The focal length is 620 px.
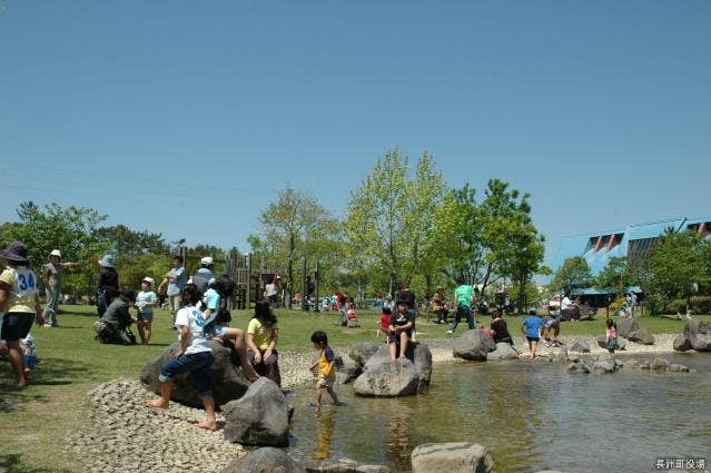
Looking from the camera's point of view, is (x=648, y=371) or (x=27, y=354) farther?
(x=648, y=371)

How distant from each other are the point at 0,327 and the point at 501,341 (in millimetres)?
16585

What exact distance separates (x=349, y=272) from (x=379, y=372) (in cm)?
5082

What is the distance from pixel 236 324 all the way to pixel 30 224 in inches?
343

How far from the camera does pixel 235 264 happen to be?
31.7 meters

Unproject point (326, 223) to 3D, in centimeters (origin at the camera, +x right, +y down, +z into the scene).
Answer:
(-270, -124, 5812)

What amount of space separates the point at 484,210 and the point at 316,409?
44.4m

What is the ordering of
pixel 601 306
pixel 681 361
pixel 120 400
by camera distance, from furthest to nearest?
1. pixel 601 306
2. pixel 681 361
3. pixel 120 400

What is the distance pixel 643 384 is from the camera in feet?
50.5

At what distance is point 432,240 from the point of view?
42.1m

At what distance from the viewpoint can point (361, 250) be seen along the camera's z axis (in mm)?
42438

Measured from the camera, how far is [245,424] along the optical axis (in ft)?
28.1

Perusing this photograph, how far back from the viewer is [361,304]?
67.0 m

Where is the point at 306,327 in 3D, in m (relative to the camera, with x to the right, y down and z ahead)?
(-1.95, 3.63, 24.83)

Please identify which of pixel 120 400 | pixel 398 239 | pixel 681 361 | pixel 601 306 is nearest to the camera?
pixel 120 400

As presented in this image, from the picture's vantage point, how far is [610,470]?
25.6ft

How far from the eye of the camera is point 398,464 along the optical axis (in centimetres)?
798

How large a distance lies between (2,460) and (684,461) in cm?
798

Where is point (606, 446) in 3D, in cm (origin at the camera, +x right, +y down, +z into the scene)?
(361, 302, 895)

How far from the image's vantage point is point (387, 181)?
4228 centimetres

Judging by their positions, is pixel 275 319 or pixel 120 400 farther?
pixel 275 319

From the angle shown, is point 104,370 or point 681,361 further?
point 681,361

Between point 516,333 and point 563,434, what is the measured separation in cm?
1849
